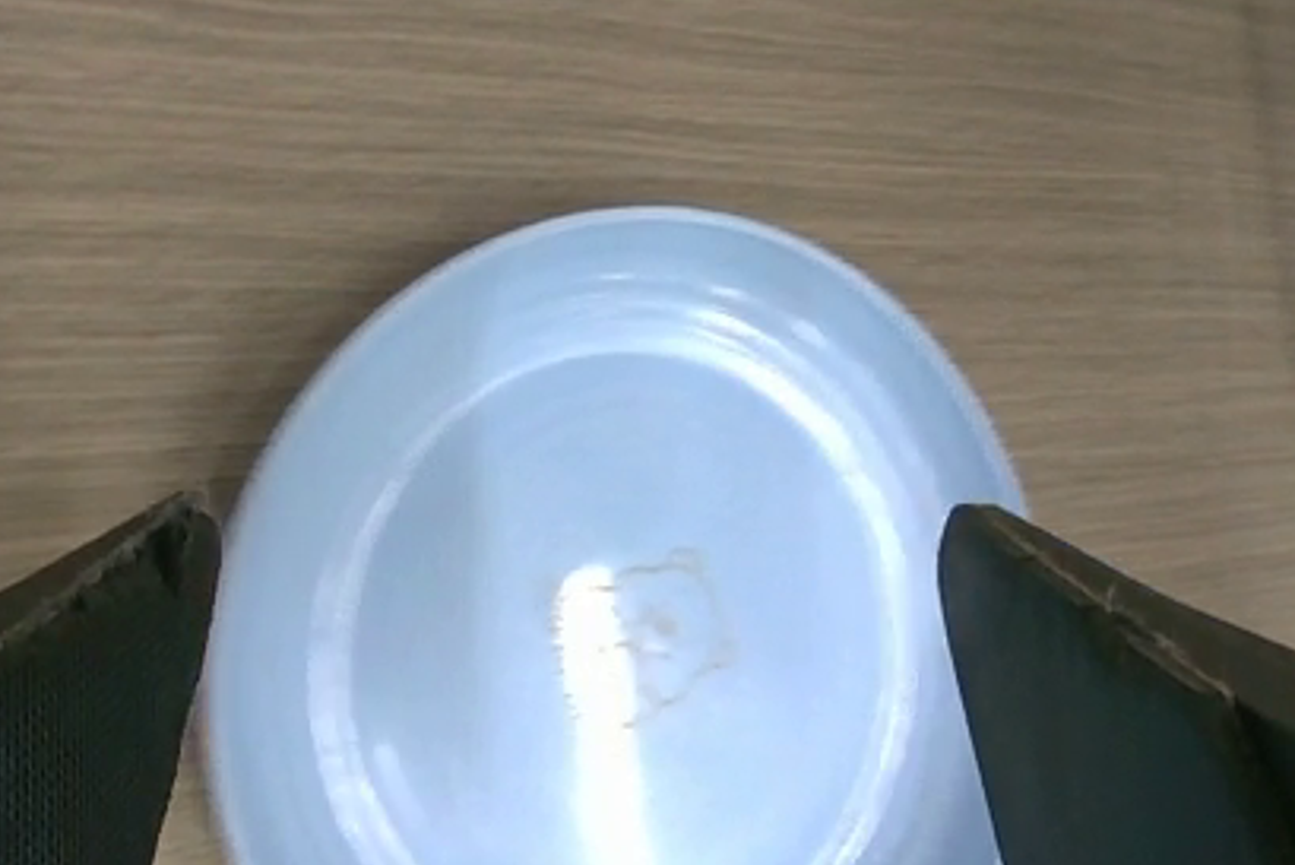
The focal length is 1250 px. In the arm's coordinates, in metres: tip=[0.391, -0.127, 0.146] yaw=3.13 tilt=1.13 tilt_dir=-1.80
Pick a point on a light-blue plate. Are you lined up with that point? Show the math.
Light-blue plate: pixel (596, 784)
Going straight down, the gripper lands at: (353, 570)
Offset right in the image: about 0.057 m
Offset up in the image: about -0.046 m
Image right, in the arm's axes = (cos(yaw), sin(yaw)) = (cos(3.13), sin(3.13)) = (-1.000, 0.012)
Image up, in the arm's axes = (-sin(yaw), cos(yaw)) = (-0.012, -1.000)
Move = offset right * image right + offset up * image up = 0.057 * (-1.000, 0.012) + (-0.046) * (-0.012, -1.000) = (-0.056, 0.047) m
Goal = tip + move = (0.391, -0.127) + (-0.056, 0.047) = (0.335, -0.080) m
Distance to move = sqrt((-0.056)^2 + 0.047^2) = 0.073 m
Lined up (within 0.02 m)? 0.073 >= 0.02, so no
